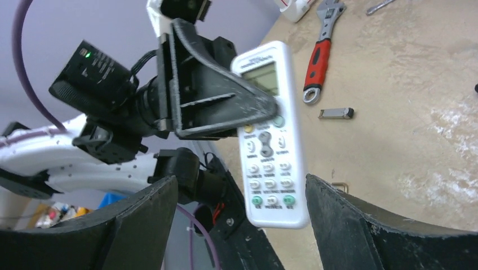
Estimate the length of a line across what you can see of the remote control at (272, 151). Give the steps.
Physical size ≈ 12.8 cm
Opposite edges: (261, 45), (280, 227)
Apparent size = √((280 − 261)² + (227 − 45)²) = 183 px
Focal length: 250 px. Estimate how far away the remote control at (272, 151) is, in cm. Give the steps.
Distance from the camera = focal length × physical size / apparent size = 250 × 12.8 / 183 = 17.5 cm
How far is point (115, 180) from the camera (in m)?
0.418
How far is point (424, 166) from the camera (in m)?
0.258
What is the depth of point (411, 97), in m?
0.299
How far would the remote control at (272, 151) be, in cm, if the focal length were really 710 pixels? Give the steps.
Distance from the camera = focal length × physical size / apparent size = 710 × 12.8 / 183 = 49.7 cm
